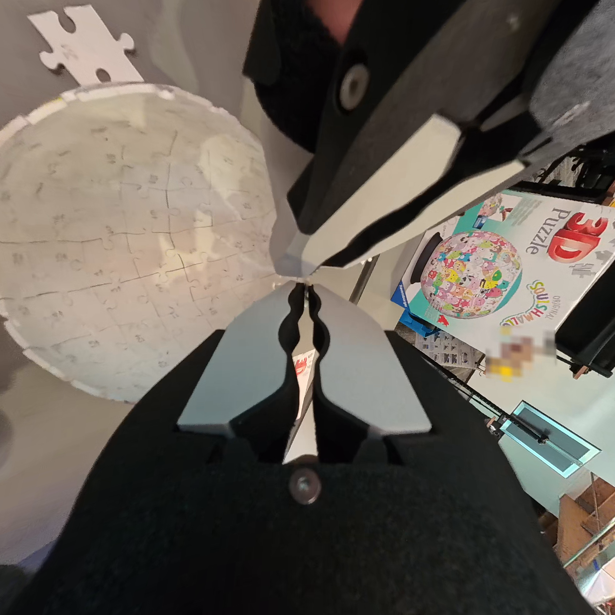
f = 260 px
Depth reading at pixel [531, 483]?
4.985 m
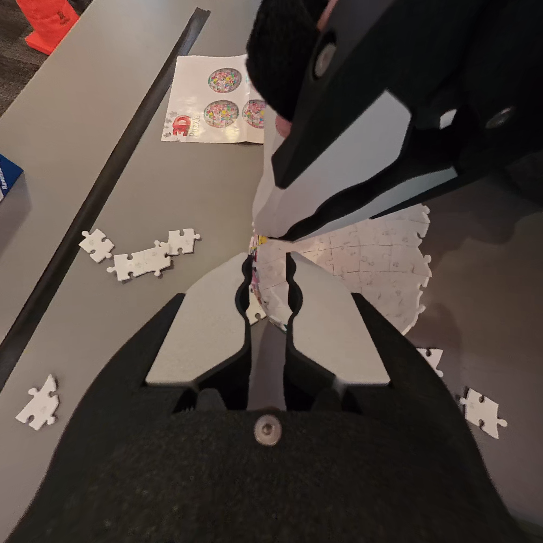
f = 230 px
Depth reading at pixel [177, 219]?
0.252 m
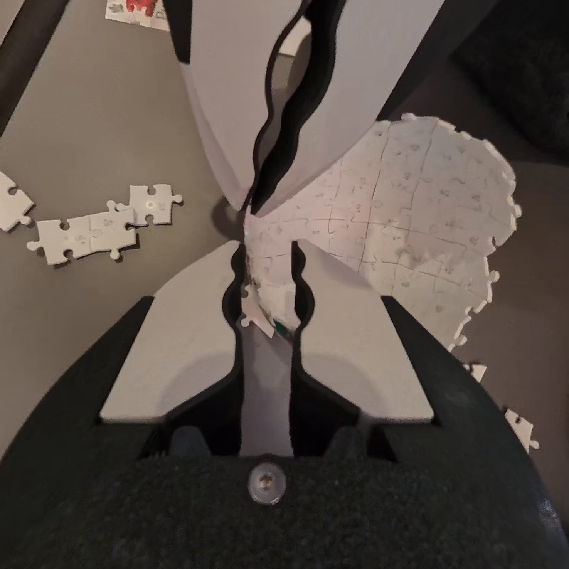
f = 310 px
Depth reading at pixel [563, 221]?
0.290 m
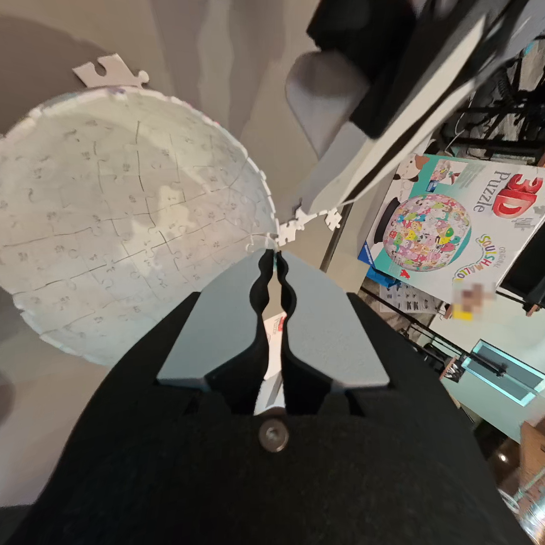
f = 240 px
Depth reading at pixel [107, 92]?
0.088 m
